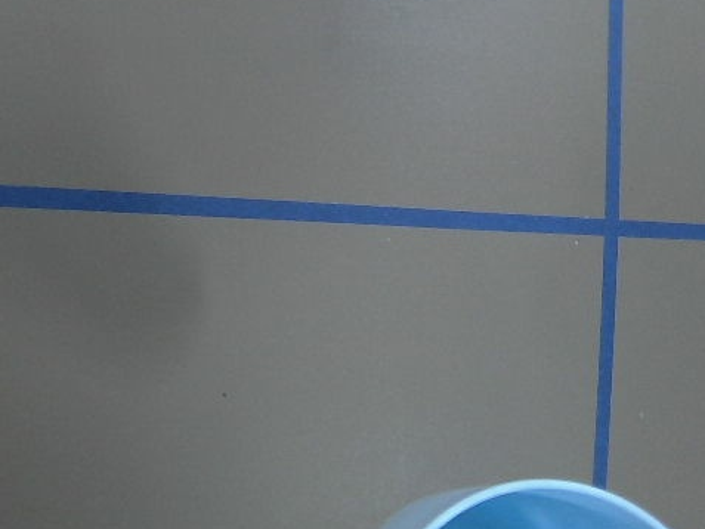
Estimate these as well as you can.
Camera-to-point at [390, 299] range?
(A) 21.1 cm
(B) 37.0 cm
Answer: (B) 37.0 cm
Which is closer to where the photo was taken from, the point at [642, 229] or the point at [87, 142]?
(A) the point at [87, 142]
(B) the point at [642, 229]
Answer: (A) the point at [87, 142]
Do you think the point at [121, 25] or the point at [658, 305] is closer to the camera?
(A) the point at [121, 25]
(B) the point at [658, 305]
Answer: (A) the point at [121, 25]
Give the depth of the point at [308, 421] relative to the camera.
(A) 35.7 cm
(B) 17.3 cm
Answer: (A) 35.7 cm
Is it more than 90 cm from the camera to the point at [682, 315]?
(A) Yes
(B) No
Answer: (B) No
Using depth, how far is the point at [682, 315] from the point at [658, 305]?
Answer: 1.9 cm.
